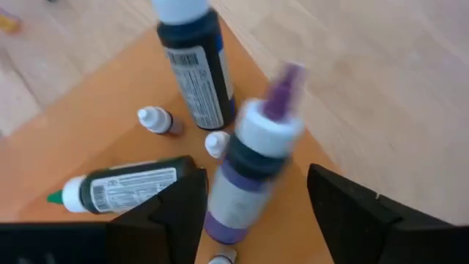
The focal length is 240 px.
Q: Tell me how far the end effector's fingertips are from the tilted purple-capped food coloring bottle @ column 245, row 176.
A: 1.0 centimetres.
